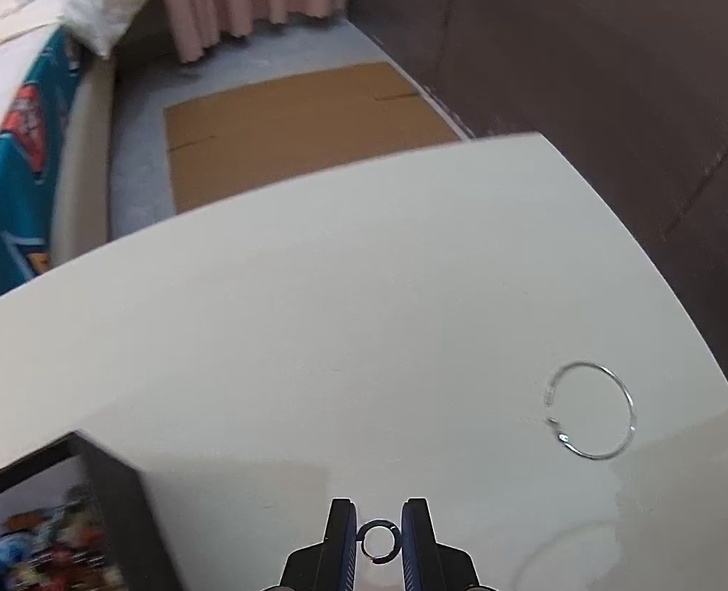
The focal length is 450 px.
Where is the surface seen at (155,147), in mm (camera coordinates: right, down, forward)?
(-528, -411, 1025)

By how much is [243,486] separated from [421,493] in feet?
0.246

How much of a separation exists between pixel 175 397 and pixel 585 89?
77.7 centimetres

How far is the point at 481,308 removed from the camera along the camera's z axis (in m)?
0.222

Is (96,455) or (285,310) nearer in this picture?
(96,455)

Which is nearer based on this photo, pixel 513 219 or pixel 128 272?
pixel 128 272

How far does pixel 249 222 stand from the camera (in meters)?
0.250

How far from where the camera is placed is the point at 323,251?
239 mm

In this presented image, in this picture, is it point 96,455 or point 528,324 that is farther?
point 528,324

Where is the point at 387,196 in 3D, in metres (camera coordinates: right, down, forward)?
(0.013, -0.060, 0.264)

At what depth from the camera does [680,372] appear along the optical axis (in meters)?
0.205

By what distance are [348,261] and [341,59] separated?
4.253 ft

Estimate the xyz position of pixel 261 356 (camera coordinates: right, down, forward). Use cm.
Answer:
(-4.8, 2.8, 20.3)

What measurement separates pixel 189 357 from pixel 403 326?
10.5 centimetres

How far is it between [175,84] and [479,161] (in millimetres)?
1290

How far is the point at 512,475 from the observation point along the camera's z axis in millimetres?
174

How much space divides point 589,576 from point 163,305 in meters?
0.245

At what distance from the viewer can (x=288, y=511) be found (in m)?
0.163

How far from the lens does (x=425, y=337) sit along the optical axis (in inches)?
8.32

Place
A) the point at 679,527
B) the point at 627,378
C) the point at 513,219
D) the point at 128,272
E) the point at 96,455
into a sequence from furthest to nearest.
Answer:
the point at 513,219, the point at 128,272, the point at 627,378, the point at 679,527, the point at 96,455

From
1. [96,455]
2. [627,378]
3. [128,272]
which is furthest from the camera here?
[128,272]

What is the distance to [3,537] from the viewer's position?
126 millimetres

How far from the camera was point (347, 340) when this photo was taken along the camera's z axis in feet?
0.686
